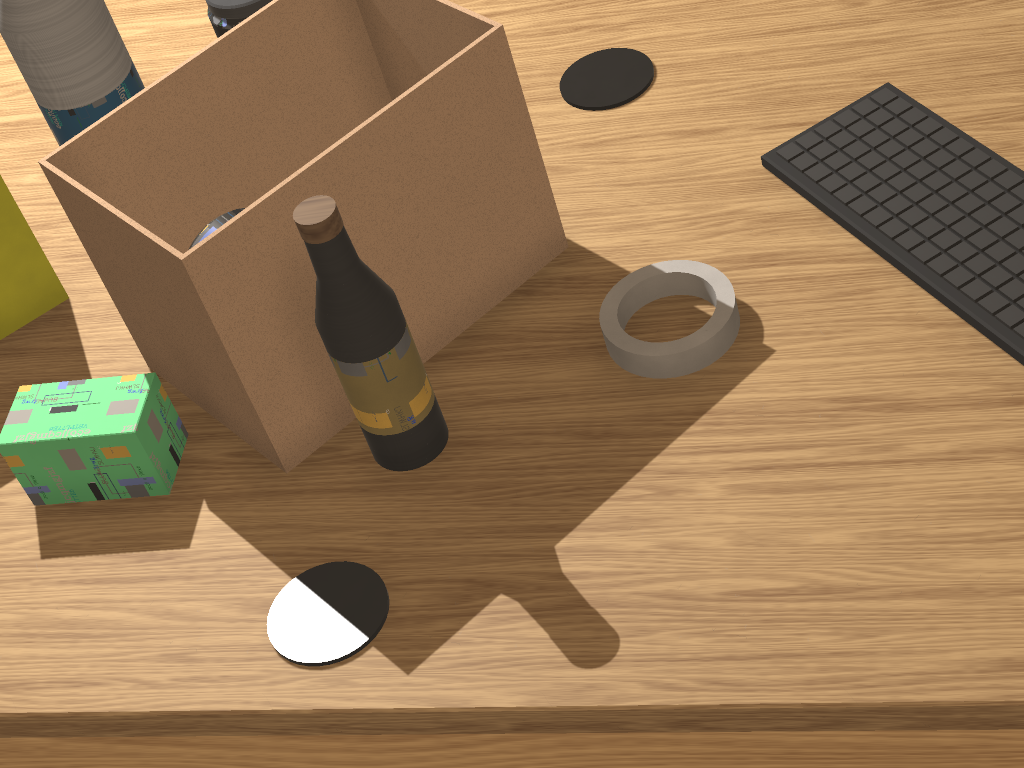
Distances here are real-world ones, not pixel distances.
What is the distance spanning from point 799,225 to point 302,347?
0.404 metres

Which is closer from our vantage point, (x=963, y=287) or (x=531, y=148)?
(x=963, y=287)

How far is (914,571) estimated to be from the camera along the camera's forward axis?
119.8cm

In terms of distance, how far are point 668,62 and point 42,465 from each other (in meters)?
0.653

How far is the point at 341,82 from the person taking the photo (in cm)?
153.5

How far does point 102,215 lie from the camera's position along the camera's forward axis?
133.6 cm

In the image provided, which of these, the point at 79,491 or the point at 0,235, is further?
the point at 0,235

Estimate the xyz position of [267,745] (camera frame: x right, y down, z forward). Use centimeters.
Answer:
(-29.9, 44.2, 226.6)

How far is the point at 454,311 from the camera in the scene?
145.0 centimetres

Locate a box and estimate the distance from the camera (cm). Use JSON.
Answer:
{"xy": [93, 439], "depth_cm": 137.9}

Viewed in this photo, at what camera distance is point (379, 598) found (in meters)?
1.287

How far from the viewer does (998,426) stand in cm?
126.5

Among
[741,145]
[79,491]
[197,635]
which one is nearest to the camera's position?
[197,635]

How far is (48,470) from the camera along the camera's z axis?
4.631 ft

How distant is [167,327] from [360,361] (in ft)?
0.617

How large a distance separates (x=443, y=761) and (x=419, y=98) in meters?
1.073

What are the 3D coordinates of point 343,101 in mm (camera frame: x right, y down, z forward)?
(-140, -235, 1544)

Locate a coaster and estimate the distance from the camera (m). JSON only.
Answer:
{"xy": [606, 79], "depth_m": 1.649}

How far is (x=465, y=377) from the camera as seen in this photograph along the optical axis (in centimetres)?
142.9
